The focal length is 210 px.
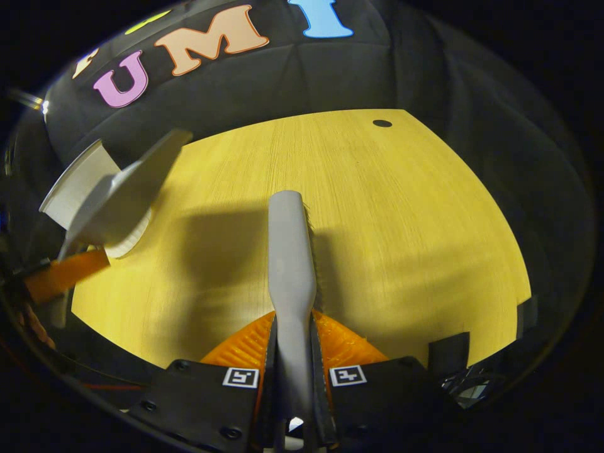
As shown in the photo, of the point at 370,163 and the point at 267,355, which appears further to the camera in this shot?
the point at 370,163

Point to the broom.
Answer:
[290, 251]

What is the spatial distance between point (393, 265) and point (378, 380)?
0.146m

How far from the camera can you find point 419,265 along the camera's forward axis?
0.183 m

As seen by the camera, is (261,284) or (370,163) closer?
(261,284)

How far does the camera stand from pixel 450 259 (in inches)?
7.08

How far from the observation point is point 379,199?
242mm

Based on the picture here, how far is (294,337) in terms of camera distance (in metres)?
0.099

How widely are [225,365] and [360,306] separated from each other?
0.431ft

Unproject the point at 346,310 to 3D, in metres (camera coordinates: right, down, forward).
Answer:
(0.041, 0.084, 0.168)

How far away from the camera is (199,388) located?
4.8 cm

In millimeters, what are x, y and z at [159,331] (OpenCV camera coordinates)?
(-167, 136, 169)

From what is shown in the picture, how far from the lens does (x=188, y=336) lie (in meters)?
0.165

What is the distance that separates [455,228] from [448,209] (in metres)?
0.032

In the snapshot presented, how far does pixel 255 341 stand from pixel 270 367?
0.025 m

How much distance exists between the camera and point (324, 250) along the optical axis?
0.210m

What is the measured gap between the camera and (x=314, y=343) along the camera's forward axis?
0.095 m
